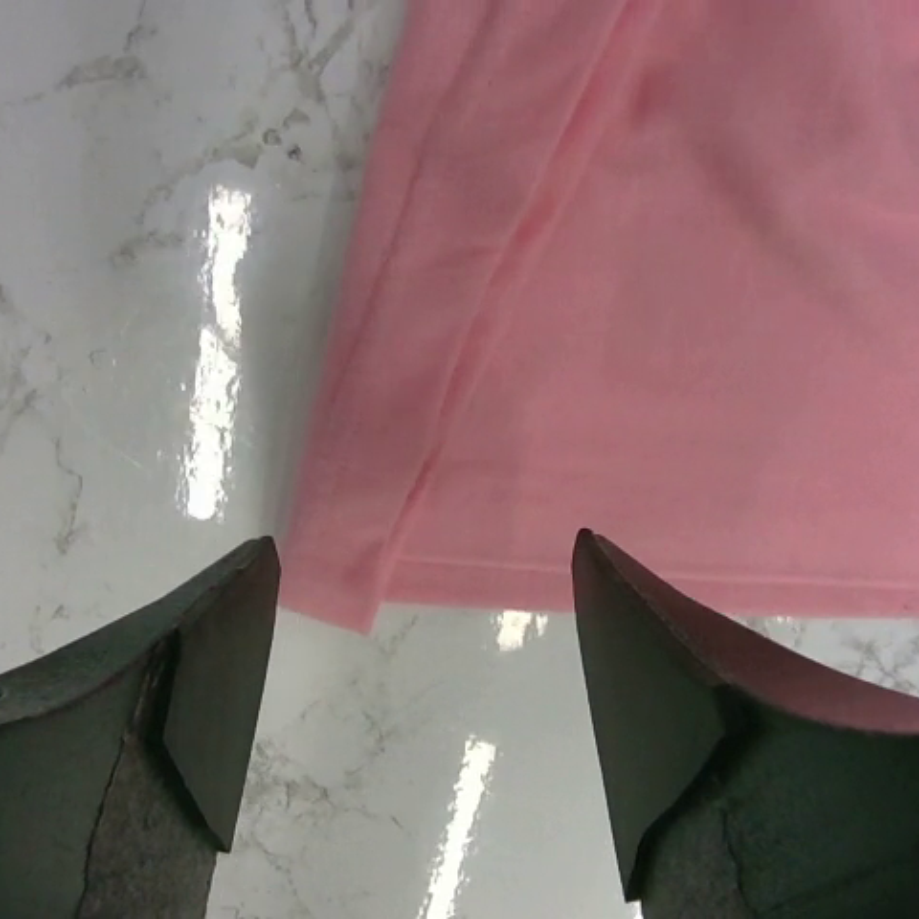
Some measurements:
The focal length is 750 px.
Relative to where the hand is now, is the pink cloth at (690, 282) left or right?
right
